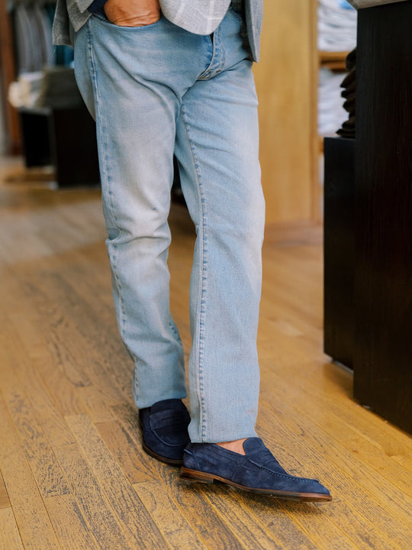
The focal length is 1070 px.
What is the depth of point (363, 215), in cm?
249.4
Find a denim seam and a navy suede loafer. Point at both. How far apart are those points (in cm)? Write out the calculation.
Denim seam: pixel (201, 286), depth ~ 217.6 cm
Navy suede loafer: pixel (248, 471), depth ~ 215.9 cm
Difference in the image plane ~ 38.4 cm
Depth difference = 217.6 - 215.9 = 1.7 cm
Distance = sqrt(difference in the image plane**2 + depth difference**2) = sqrt(38.4**2 + 1.7**2) = 38.4 cm
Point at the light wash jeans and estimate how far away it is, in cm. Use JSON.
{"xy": [218, 192], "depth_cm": 215.6}
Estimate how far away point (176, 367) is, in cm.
239.4
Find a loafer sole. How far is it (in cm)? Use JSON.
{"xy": [252, 490], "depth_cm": 213.9}
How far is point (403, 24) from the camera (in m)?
2.299
